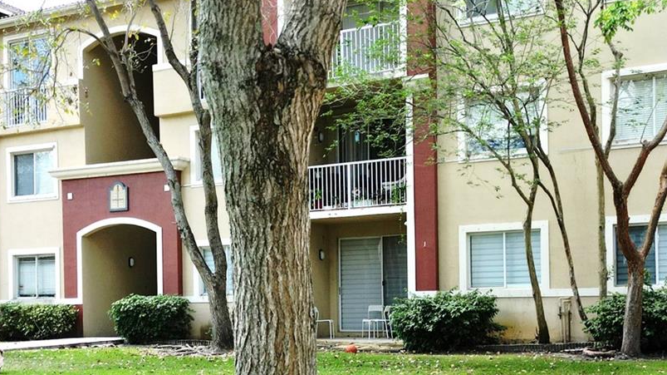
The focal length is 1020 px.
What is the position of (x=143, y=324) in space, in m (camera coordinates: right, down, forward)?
(-4.43, 3.20, 23.44)

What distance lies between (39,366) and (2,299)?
11074 millimetres

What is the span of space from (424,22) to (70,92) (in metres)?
10.7

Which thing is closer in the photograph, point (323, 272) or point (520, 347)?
point (520, 347)

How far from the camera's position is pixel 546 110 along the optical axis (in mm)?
20677

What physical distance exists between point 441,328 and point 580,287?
3056mm

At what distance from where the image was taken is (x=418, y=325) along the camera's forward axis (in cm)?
1977

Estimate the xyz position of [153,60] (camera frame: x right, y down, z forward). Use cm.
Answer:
(-492, -347, 2752)

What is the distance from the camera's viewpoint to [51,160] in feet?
88.3

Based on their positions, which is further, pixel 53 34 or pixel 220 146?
pixel 53 34

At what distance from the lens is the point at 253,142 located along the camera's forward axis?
5.32 meters

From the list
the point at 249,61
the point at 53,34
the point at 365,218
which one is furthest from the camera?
the point at 365,218

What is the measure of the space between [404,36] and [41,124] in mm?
11441

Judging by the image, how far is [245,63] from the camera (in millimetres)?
5301

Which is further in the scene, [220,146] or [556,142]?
[556,142]

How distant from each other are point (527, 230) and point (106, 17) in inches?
454

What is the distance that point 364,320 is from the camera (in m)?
24.2

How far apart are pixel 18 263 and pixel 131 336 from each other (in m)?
5.56

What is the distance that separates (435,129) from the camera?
20062mm

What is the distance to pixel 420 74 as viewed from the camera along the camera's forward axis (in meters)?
20.5

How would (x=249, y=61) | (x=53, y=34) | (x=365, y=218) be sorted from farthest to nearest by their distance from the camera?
(x=365, y=218) → (x=53, y=34) → (x=249, y=61)

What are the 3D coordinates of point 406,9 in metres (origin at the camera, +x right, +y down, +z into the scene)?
(1.41, -3.46, 19.97)

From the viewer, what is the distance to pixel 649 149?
16753 mm
